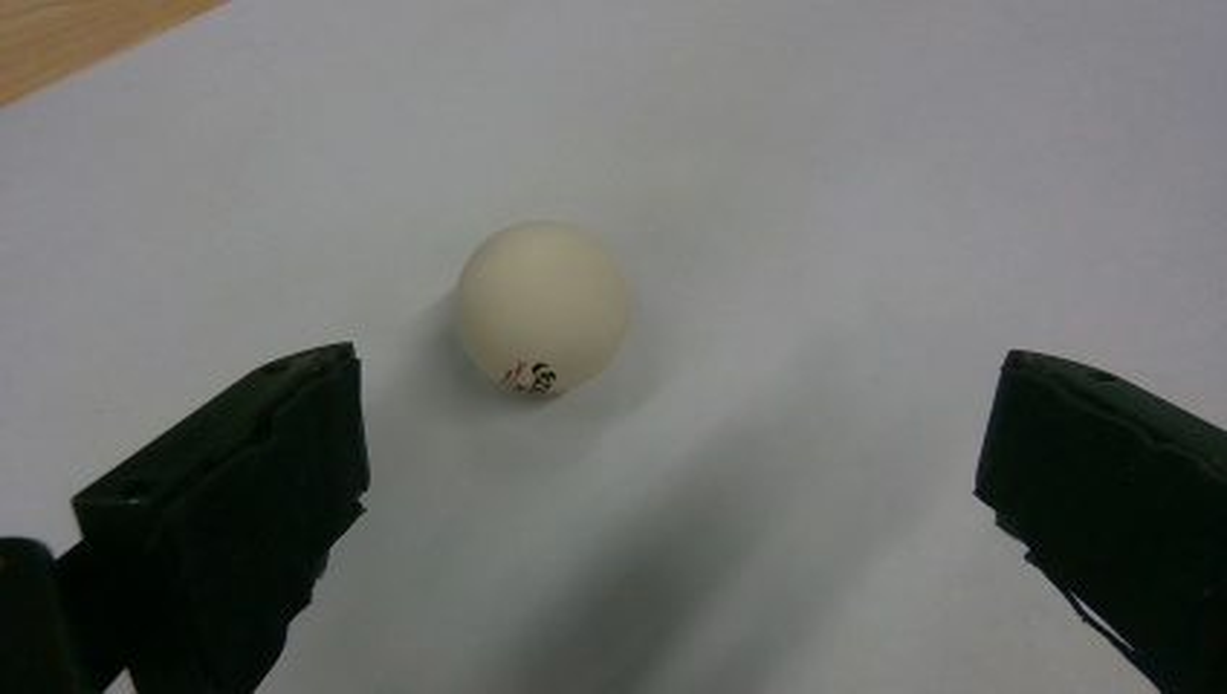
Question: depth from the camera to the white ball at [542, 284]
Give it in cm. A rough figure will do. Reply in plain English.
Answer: Relative to the camera, the white ball at [542, 284] sits at a depth of 13 cm.

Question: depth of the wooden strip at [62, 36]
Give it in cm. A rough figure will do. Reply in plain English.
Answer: Relative to the camera, the wooden strip at [62, 36] sits at a depth of 24 cm.

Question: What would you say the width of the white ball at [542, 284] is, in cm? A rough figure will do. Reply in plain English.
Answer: The estimated width of the white ball at [542, 284] is 4 cm.

